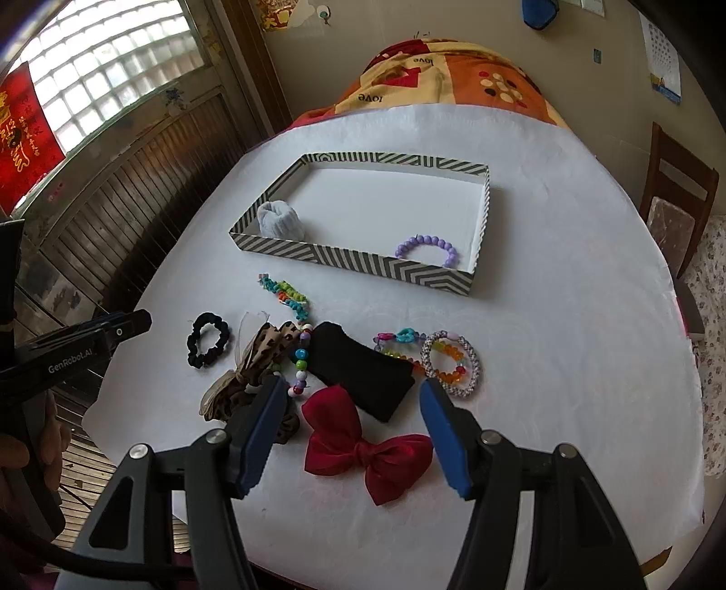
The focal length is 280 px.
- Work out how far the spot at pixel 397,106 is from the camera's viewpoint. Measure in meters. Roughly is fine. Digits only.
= 0.45
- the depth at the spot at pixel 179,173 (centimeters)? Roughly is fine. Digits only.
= 53
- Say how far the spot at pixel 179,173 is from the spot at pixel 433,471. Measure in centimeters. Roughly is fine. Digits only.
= 75
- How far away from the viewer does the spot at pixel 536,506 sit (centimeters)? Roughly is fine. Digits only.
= 5
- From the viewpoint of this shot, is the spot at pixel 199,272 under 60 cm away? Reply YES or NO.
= YES
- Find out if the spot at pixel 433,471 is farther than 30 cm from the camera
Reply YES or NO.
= NO
